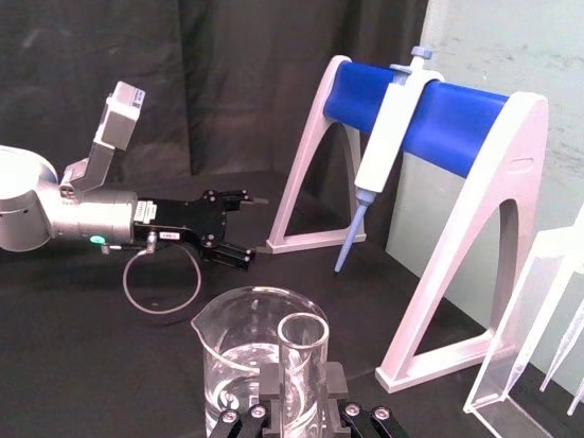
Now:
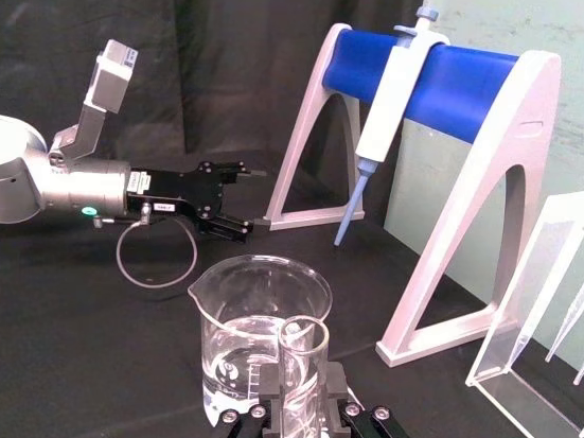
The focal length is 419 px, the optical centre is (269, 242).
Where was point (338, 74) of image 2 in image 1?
[338, 106]
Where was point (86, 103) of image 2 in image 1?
[96, 140]
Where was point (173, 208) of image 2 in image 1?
[178, 236]
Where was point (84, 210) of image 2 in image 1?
[92, 239]
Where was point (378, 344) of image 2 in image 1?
[378, 370]
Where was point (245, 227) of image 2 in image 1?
[247, 255]
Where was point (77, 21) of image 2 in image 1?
[88, 51]
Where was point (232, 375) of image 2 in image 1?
[233, 406]
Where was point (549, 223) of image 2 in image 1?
[540, 257]
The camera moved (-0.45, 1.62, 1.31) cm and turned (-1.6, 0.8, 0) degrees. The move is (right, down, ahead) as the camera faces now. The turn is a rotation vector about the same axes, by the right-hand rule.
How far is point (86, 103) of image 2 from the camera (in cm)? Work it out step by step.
In image 1: (96, 140)
Lens distortion: small
Without the rotation = (96, 140) rotated by (1.6, -0.8, 0) degrees = (88, 127)
Shift in y = 127 - 103 = 24 px
Pixels from centre = 127 - 242 = -115 px
Depth = (focal length · move down - pixels from centre · move ahead) / shift = (419 · 1.62 - (-115) · 1.31) / 24 = (678.78 - (-150.65)) / 24 = 829.43 / 24 = 34.6 cm
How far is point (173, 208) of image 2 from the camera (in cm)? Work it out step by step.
In image 1: (178, 236)
Lens distortion: small
Without the rotation = (178, 236) rotated by (1.6, -0.8, 0) degrees = (172, 224)
Shift in y = 224 - 208 = 16 px
Pixels from centre = 224 - 242 = -18 px
Depth = (focal length · move down - pixels from centre · move ahead) / shift = (419 · 1.62 - (-18) · 1.31) / 16 = (678.78 - (-23.58)) / 16 = 702.36 / 16 = 43.9 cm
